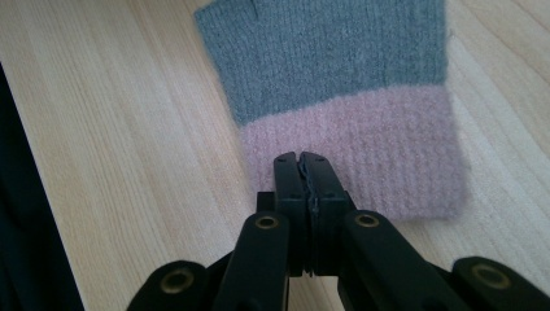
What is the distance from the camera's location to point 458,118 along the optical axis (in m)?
0.117

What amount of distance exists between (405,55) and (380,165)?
48mm

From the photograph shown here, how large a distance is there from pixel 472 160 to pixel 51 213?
20.4 cm

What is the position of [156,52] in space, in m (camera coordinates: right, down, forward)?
(-0.061, -0.053, 0.144)

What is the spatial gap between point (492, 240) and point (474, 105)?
0.055 m

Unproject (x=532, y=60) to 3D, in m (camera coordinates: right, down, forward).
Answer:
(0.106, -0.039, 0.115)

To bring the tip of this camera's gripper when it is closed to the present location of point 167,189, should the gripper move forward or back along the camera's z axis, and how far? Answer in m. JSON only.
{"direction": "forward", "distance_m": 0.022}

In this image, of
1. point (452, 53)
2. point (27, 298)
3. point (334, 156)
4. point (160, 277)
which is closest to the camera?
point (160, 277)

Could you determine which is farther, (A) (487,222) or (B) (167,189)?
(B) (167,189)

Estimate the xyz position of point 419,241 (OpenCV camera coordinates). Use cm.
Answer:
(5.9, 3.5, 11.5)

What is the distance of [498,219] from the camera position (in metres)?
0.111

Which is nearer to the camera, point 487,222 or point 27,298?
point 487,222

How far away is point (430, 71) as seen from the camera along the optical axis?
118mm

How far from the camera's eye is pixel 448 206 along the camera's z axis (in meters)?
0.107

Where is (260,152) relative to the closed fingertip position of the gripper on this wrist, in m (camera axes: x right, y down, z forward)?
(-0.015, -0.008, 0.010)

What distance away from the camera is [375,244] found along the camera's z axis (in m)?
0.060

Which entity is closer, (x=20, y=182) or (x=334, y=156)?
(x=334, y=156)

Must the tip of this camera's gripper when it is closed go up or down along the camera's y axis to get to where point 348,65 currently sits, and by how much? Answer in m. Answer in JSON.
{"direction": "up", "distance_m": 0.045}

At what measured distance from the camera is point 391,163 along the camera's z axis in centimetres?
10.9

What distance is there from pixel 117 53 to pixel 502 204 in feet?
0.630

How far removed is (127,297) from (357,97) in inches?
5.48

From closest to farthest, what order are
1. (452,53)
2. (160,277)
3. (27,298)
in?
(160,277) < (452,53) < (27,298)

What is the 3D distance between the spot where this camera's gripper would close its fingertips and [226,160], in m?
0.037

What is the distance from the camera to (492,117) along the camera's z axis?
0.115 m

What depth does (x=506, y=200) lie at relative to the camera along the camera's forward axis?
0.365 ft

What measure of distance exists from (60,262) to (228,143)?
0.356 feet

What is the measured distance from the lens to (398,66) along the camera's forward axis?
0.386 ft
